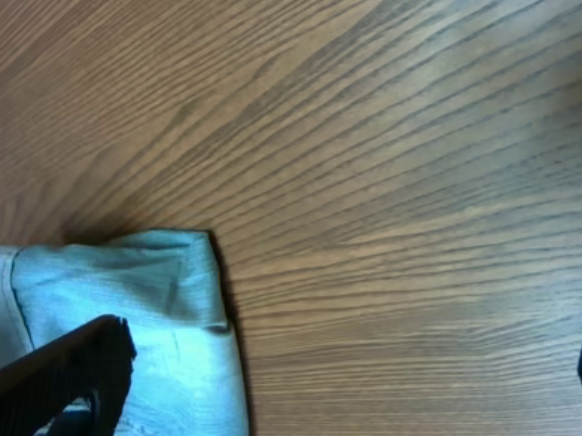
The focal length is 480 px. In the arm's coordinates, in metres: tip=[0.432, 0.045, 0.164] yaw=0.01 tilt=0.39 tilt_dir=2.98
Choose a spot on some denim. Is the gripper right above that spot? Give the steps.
Denim: at (37, 289)
Where the gripper would land: (484, 124)
Error right in the picture ≈ -0.290 m
Error up in the picture ≈ -0.139 m
Picture right, in the arm's axes = (cos(yaw), sin(yaw)) = (cos(0.01), sin(0.01)) = (1.000, 0.010)
Picture up, in the arm's axes = (-sin(yaw), cos(yaw)) = (-0.010, 1.000)
Move = error right × picture right + error up × picture up = -0.290 × (1.000, 0.010) + (-0.139) × (-0.010, 1.000) = (-0.289, -0.142) m
Goal = tip + move = (0.432, 0.045) + (-0.289, -0.142) = (0.143, -0.097) m
Distance to move = √((-0.289)² + (-0.142)²) = 0.322 m
Lined up (within 0.02 m)? 0.322 ≥ 0.02, so no
